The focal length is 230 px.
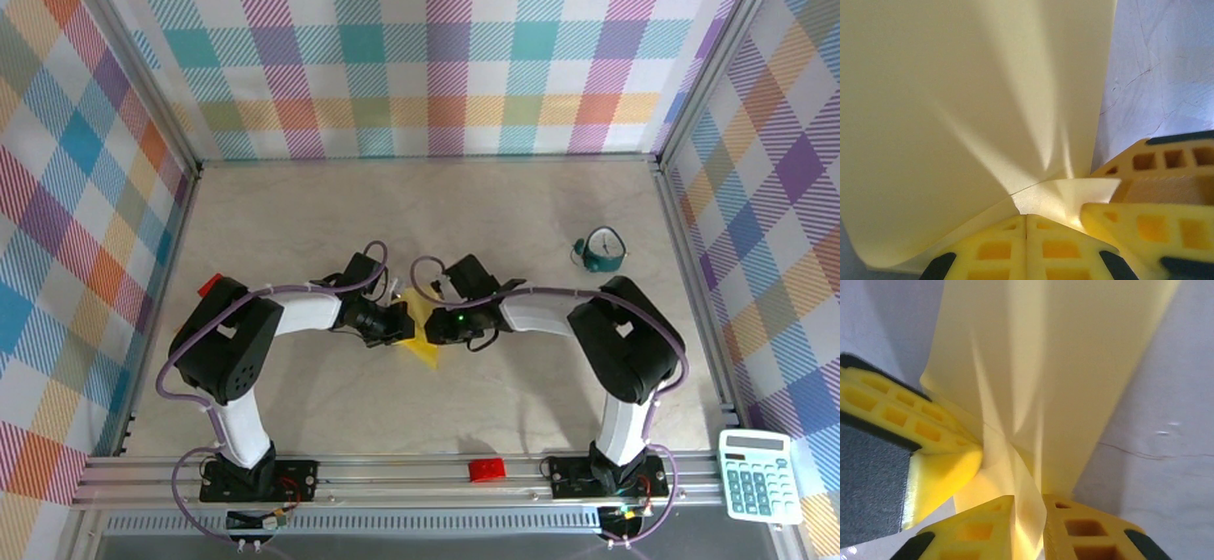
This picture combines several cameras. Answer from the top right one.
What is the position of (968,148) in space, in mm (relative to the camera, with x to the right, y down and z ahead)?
(-16, 2, 67)

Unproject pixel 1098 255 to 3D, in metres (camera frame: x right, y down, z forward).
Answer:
(0.020, 0.031, 0.061)

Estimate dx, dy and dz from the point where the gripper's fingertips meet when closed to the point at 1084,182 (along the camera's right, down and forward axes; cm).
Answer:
(2.7, -1.6, 1.2)

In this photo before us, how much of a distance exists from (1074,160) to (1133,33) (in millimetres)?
66

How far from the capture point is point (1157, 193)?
102 mm

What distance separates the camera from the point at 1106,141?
0.121m

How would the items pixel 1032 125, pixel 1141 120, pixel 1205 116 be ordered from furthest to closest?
pixel 1205 116 > pixel 1141 120 > pixel 1032 125

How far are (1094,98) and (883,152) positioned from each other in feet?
0.273

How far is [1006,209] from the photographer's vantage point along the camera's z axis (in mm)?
85

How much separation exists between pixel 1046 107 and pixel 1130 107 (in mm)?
68

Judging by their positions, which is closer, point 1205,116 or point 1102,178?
point 1102,178

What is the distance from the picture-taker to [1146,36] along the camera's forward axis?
11.7cm

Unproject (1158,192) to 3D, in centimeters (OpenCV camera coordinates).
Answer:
(6.0, 2.3, 10.1)

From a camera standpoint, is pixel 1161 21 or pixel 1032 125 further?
pixel 1161 21

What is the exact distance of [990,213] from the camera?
0.263 ft

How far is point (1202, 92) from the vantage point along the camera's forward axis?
0.713 feet

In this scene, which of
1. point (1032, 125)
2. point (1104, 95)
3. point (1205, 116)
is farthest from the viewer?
point (1205, 116)

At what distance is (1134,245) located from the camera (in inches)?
3.11

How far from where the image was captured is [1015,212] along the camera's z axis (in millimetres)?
89

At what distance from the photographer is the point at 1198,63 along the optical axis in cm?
18.5

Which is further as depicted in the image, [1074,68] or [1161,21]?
[1161,21]

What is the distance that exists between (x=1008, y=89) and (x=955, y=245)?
0.050 metres

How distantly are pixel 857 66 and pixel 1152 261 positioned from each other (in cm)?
9.6

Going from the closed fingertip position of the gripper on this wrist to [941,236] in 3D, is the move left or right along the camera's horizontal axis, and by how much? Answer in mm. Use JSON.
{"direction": "left", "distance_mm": 26}

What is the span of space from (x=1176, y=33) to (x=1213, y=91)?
151 mm

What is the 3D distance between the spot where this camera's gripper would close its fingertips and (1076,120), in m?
0.049

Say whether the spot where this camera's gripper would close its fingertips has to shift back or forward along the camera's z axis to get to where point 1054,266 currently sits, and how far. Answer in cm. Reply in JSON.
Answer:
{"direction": "back", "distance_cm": 3.5}
